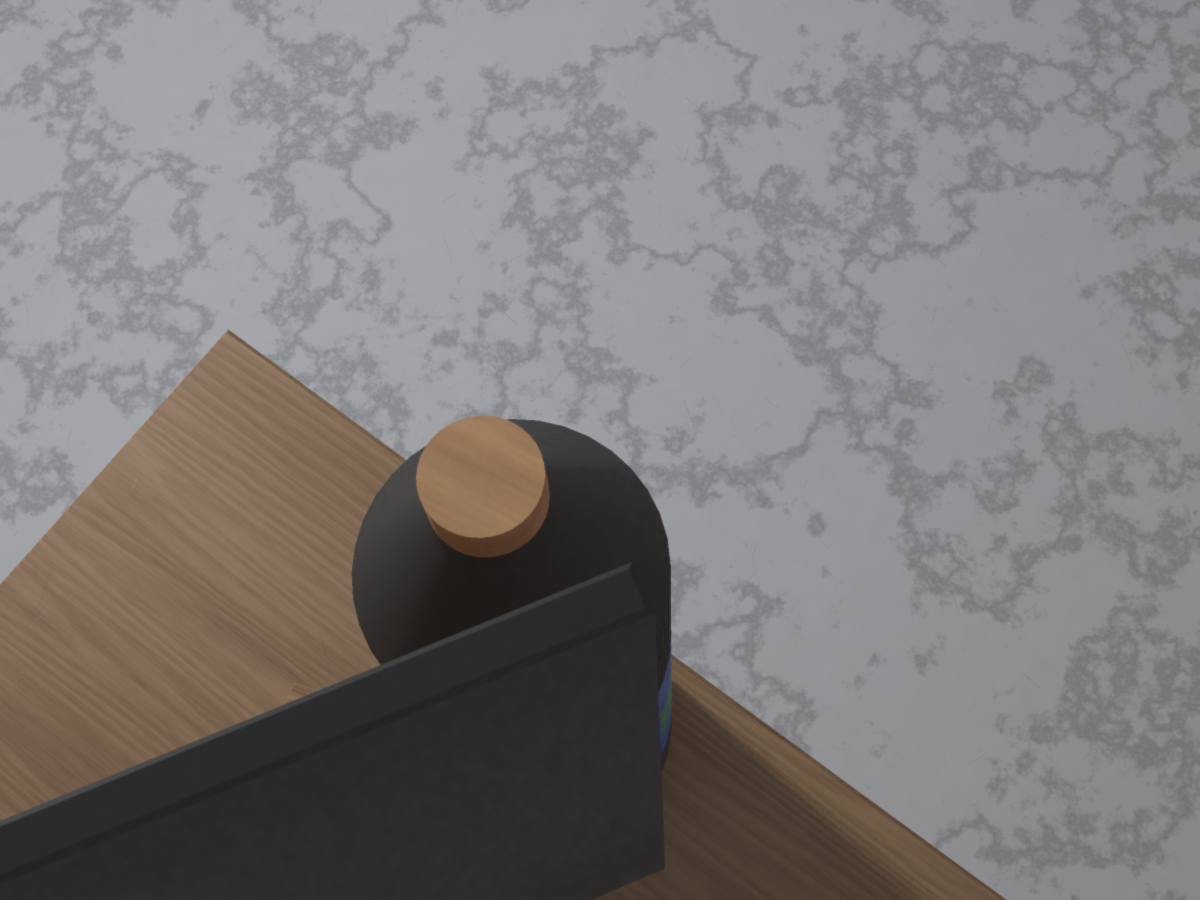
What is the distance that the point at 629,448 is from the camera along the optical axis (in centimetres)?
166.7

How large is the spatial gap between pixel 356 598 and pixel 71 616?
29.1cm

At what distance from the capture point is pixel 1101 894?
150.8 cm

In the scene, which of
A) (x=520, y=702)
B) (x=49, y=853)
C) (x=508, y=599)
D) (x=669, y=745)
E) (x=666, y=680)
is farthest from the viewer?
(x=669, y=745)

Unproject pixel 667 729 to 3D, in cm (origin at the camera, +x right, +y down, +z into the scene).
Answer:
(2.5, 10.3, 63.4)

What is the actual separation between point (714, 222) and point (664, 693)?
1232mm

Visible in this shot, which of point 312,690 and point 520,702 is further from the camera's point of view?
point 312,690

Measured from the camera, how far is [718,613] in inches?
63.30

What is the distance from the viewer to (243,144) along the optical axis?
5.903 ft

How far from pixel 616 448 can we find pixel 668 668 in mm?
1122

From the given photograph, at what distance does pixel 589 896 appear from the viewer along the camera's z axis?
1.710ft

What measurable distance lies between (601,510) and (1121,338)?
135.0 centimetres

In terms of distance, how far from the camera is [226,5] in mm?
1859

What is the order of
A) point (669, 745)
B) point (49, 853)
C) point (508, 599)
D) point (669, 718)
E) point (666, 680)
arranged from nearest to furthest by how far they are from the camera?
point (49, 853)
point (508, 599)
point (666, 680)
point (669, 718)
point (669, 745)

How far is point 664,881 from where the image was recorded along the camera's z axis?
668 mm

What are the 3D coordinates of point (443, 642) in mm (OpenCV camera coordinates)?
(-21, 26, 234)

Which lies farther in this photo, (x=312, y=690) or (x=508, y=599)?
(x=312, y=690)

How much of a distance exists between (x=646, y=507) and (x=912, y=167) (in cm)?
136.1

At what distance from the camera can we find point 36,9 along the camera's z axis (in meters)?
1.867

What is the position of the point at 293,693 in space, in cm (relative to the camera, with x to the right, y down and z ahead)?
(-11.8, 9.4, 66.3)

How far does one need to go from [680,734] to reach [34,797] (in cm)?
26.1

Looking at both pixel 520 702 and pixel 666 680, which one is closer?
pixel 520 702

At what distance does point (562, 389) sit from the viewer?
5.547ft
